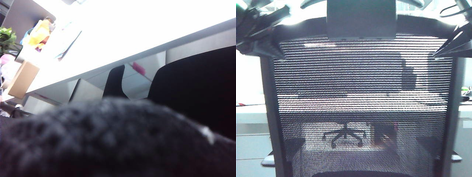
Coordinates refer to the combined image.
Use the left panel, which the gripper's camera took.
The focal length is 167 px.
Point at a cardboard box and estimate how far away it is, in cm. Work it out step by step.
Pixel: (22, 79)
Edges: (13, 96), (31, 64)
Size in pixels = √((31 − 13)² + (96 − 64)²) = 37 px
True size ≈ 26.1 cm
Distance from the camera = focal length × true size / size in pixels = 167 × 26.1 / 37 = 117.8 cm
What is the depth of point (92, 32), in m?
0.74
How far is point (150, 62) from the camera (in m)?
1.22
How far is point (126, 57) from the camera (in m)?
0.46
